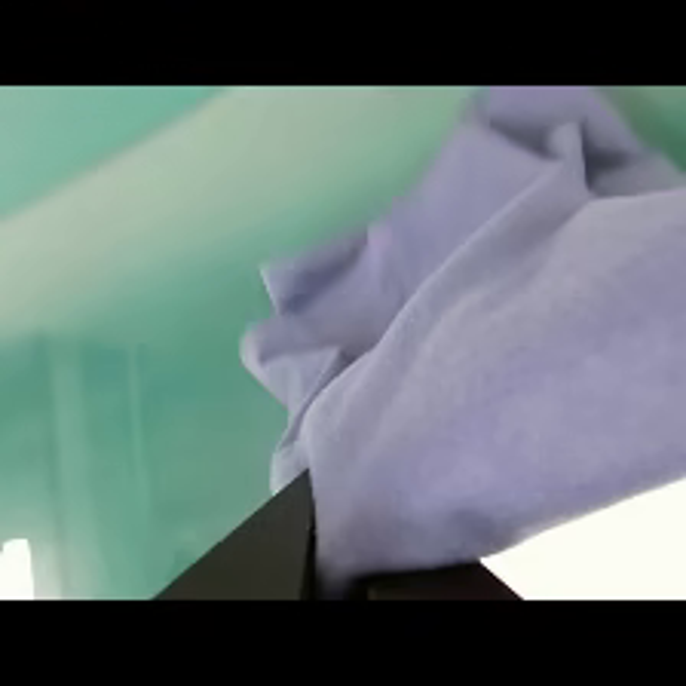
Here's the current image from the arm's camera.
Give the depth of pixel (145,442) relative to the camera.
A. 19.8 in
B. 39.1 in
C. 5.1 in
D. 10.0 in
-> A
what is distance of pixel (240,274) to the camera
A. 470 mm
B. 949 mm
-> A
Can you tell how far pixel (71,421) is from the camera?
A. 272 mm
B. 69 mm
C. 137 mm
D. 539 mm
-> D
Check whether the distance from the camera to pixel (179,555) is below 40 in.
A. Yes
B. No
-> A
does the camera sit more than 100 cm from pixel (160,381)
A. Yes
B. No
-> B
